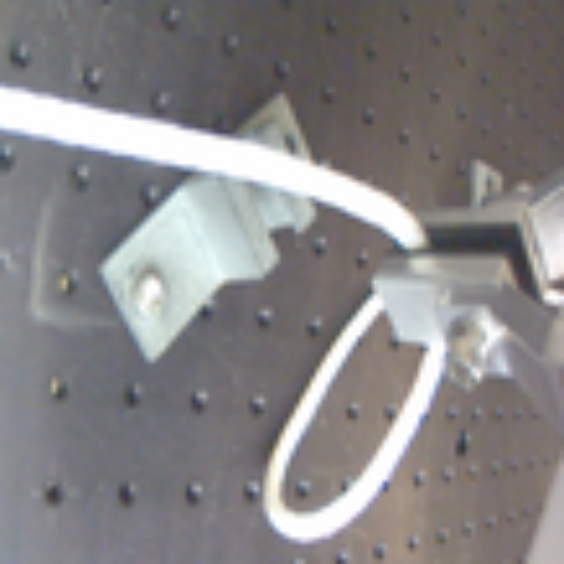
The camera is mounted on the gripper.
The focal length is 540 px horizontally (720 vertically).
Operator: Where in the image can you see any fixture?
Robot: (x=194, y=261)
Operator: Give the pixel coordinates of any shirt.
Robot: I can't see the shirt here.
